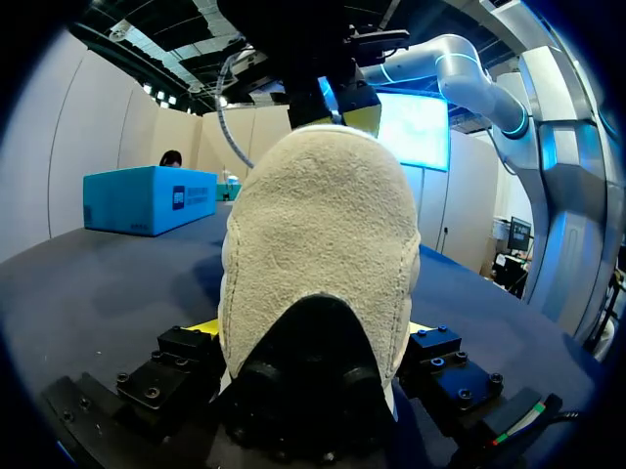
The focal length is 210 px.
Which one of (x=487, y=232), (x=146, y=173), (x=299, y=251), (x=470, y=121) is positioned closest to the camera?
(x=299, y=251)

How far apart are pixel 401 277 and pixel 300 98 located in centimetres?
10.9

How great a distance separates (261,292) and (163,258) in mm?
262

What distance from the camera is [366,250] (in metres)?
0.068

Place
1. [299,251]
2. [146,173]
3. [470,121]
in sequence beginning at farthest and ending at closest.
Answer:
[470,121]
[146,173]
[299,251]

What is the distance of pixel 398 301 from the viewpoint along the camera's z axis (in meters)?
0.067

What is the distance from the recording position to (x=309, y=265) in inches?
2.63

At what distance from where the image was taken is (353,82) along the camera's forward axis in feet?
0.316

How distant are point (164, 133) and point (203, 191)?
2.230m

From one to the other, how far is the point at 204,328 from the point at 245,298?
0.144 ft

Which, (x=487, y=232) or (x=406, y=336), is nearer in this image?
(x=406, y=336)

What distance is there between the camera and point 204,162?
239.4cm

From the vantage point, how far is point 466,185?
1913 mm

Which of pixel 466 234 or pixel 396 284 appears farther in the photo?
pixel 466 234

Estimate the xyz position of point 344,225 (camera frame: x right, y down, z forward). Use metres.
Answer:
(0.011, -0.005, 0.068)

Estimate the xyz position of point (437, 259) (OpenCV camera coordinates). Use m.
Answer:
(0.275, 0.044, 0.388)

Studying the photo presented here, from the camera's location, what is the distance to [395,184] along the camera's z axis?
7.2 cm

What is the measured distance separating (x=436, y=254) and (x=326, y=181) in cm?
47.1

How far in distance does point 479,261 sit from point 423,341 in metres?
2.965

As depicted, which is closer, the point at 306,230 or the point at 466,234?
the point at 306,230

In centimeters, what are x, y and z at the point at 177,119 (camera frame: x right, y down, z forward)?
(-171.2, -153.6, 191.2)

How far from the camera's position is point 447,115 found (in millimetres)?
1185

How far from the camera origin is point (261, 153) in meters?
2.262
